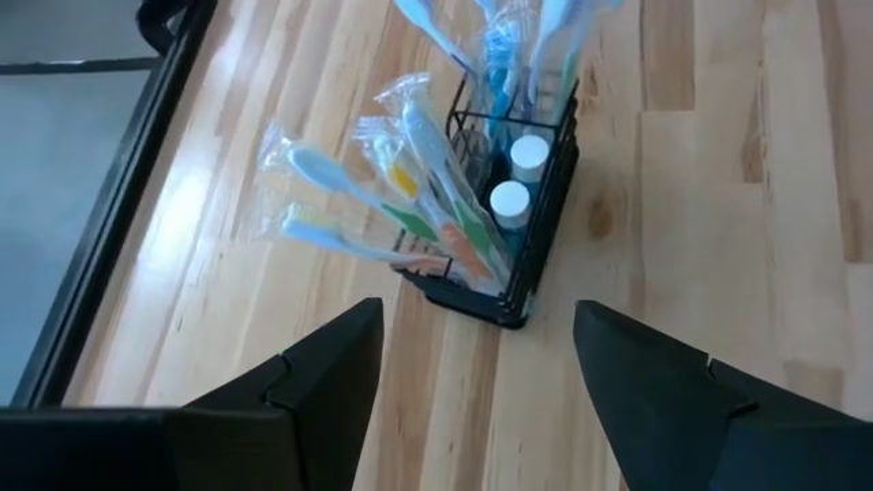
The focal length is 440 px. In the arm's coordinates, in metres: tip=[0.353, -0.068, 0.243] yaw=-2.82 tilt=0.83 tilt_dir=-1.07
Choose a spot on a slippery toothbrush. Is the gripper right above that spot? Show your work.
Slippery toothbrush: pixel (314, 164)
Spot straight below the gripper: (517, 419)
Offset right in the image ≈ -0.078 m
Offset up in the image ≈ 0.095 m
Image right, in the arm's axes = (cos(yaw), sin(yaw)) = (cos(-2.82), sin(-2.82)) = (-0.949, -0.316)
Image up, in the arm's axes = (-sin(yaw), cos(yaw)) = (0.316, -0.949)
Move = offset right × image right + offset up × image up = -0.078 × (-0.949, -0.316) + 0.095 × (0.316, -0.949) = (0.104, -0.066) m
Goal = tip + move = (0.353, -0.068) + (0.104, -0.066) = (0.457, -0.134) m
Length of the move = √(0.104² + (-0.066)²) = 0.123 m
Lined up (within 0.02 m)? 0.123 ≥ 0.02, so no
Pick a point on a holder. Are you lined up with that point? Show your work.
Holder: pixel (505, 308)
Spot straight below the gripper: (517, 419)
Offset right in the image ≈ 0.000 m
Offset up in the image ≈ 0.059 m
Image right, in the arm's axes = (cos(yaw), sin(yaw)) = (cos(-2.82), sin(-2.82)) = (-0.949, -0.316)
Image up, in the arm's axes = (-sin(yaw), cos(yaw)) = (0.316, -0.949)
Move = offset right × image right + offset up × image up = 0.000 × (-0.949, -0.316) + 0.059 × (0.316, -0.949) = (0.019, -0.056) m
Goal = tip + move = (0.353, -0.068) + (0.019, -0.056) = (0.372, -0.124) m
Length of the move = √(0.019² + (-0.056)²) = 0.059 m
Lined up (within 0.02 m)? 0.059 ≥ 0.02, so no
